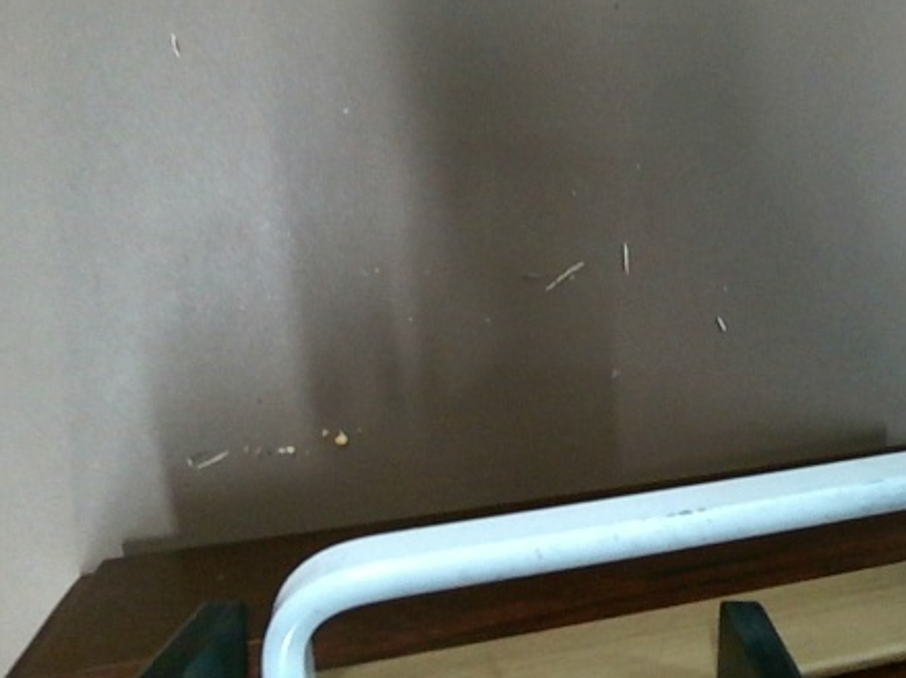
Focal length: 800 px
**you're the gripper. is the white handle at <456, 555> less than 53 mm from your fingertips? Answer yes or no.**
Yes.

